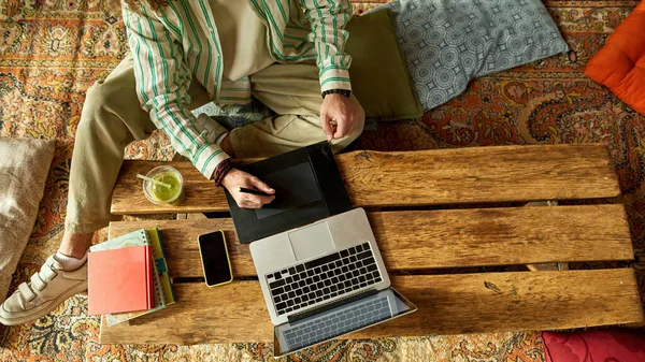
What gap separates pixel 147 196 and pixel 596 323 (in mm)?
1096

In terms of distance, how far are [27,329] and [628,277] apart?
1740 millimetres

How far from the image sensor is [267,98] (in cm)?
131

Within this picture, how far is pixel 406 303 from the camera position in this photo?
3.18ft

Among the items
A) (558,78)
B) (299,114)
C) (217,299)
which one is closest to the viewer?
(217,299)

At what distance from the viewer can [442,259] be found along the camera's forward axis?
1062 millimetres

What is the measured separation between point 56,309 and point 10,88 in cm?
85

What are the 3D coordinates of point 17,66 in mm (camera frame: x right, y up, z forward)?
(-1151, 434, 1672)

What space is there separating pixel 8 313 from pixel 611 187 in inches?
65.6

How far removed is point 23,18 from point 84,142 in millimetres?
1022

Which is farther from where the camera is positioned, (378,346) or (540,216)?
(378,346)

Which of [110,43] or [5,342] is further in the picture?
[110,43]

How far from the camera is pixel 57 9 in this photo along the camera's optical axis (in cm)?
174

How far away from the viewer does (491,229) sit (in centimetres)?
107

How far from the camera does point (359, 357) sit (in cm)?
139

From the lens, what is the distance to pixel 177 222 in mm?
1089

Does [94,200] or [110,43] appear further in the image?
[110,43]

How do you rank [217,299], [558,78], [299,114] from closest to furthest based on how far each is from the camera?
[217,299], [299,114], [558,78]

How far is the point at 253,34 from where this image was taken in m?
1.07

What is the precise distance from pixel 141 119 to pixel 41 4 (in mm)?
1033

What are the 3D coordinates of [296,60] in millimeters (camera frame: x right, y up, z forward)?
(-74, 340, 1250)

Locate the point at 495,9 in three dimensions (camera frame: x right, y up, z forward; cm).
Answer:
(63, 63, 162)

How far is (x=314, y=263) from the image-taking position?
1.04 meters
